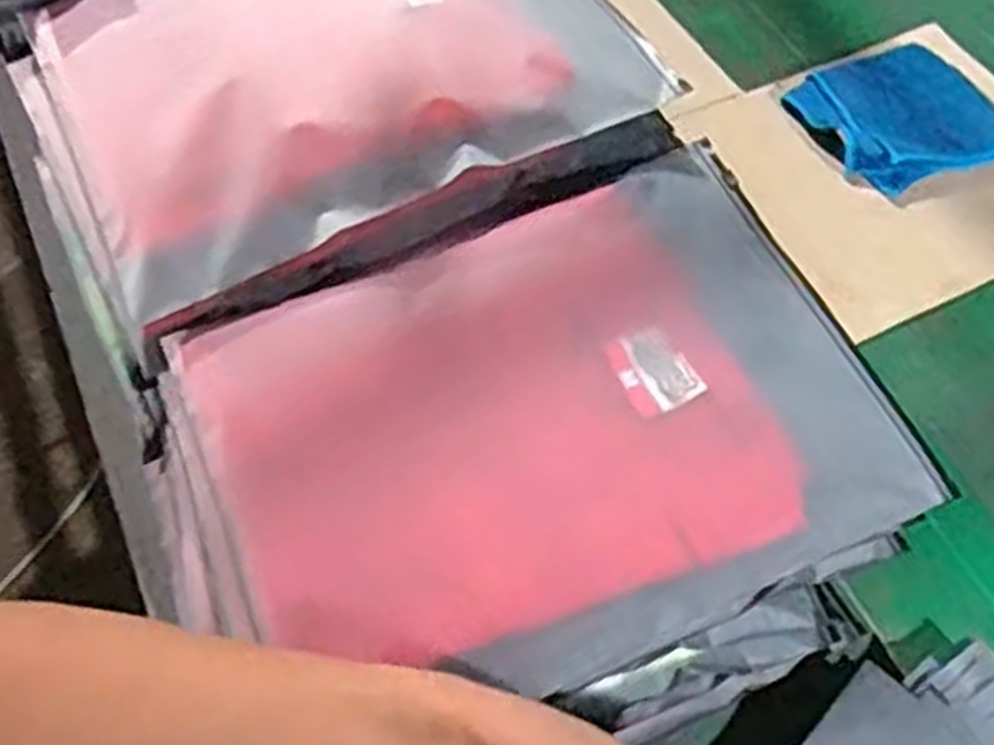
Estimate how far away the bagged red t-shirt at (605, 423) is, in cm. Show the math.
Endpoints: (181, 603), (850, 343)
Physical size ≈ 38.0 cm
Size in pixels = √((850 - 181)² + (603 - 343)²) = 718 px
Focal length ≈ 1070 px
Distance from the camera = focal length · physical size / size in pixels = 1070 · 38.0 / 718 = 56.6 cm
